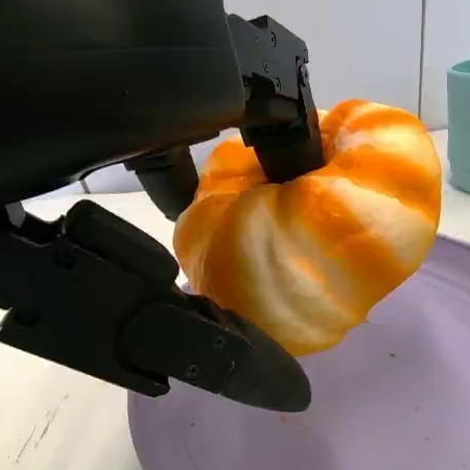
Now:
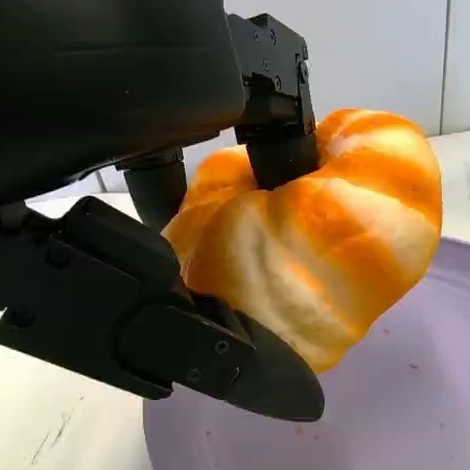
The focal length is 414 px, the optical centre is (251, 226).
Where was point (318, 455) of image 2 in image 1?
[303, 444]
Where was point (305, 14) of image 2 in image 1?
[285, 14]
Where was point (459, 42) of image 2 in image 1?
[434, 43]
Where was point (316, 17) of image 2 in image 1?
[296, 17]
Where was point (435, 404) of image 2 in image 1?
[415, 391]
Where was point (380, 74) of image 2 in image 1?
[359, 74]
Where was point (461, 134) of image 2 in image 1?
[436, 132]
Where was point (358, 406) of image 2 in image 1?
[342, 396]
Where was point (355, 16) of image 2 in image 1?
[334, 16]
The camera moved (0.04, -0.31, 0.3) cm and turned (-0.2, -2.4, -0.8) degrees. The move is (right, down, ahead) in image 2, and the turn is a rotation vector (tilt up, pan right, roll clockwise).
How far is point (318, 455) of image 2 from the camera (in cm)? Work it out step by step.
Match in image 1: (303, 444)
Lens distortion: too large to triangulate
Estimated depth: about 16.7 cm
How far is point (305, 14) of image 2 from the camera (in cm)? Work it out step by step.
Match in image 1: (285, 14)
Lens distortion: small
Corrected for the turn = (285, 14) rotated by (0.2, 2.4, 0.8) degrees = (306, 12)
Parallax in y = 12 - 14 = -2 px, too small to triangulate
Estimated depth: about 39.8 cm
